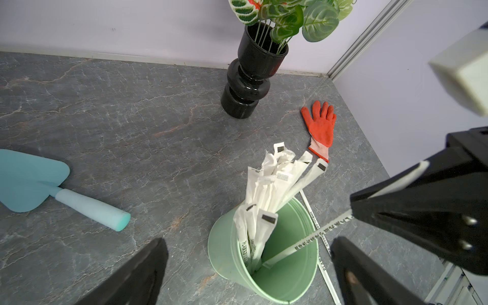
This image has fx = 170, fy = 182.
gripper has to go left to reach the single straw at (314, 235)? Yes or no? no
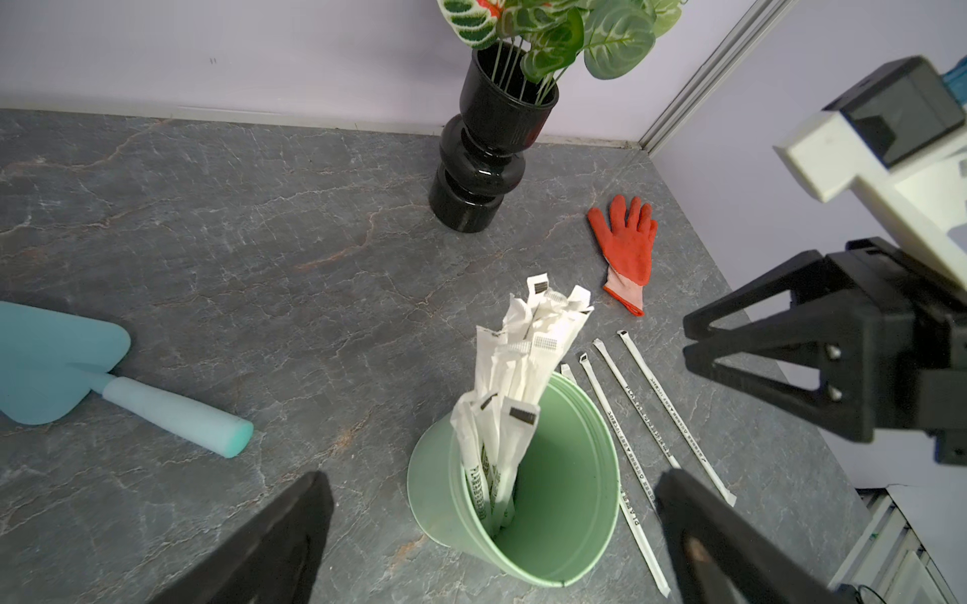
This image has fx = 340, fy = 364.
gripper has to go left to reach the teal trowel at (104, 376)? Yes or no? yes
